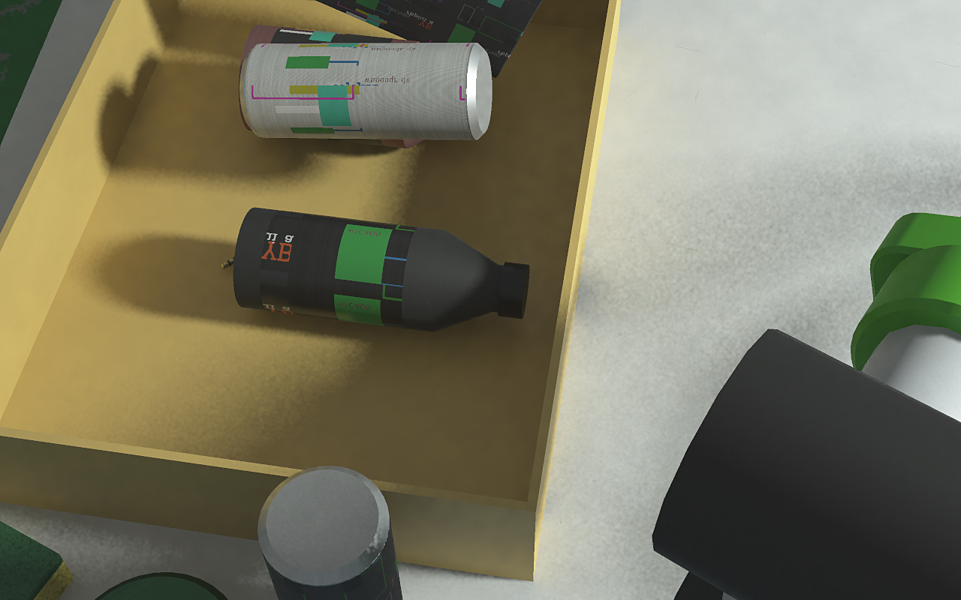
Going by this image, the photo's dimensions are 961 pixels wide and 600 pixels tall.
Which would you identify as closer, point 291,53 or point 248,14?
point 291,53

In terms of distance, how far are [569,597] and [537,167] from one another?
27.9 cm

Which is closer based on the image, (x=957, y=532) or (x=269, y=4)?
(x=957, y=532)

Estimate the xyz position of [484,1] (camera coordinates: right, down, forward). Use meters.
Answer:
(0.002, -0.173, 0.766)

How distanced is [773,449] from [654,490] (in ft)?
1.183

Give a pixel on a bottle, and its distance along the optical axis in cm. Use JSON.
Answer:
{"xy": [369, 272], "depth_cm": 70.2}

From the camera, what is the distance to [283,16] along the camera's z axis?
895 mm

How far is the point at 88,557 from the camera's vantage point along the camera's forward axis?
0.667 meters

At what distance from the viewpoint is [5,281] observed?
69.8 centimetres

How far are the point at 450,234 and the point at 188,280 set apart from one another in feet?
0.526

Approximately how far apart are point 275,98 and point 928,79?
422mm

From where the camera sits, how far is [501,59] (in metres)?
0.803

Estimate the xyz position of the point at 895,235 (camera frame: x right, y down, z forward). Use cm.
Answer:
(17.1, -2.7, 54.8)

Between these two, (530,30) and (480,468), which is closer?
(480,468)

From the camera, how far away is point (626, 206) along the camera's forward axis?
0.796 metres

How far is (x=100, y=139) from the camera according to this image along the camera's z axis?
79.6 cm

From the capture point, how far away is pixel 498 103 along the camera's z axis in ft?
2.769

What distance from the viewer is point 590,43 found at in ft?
2.871
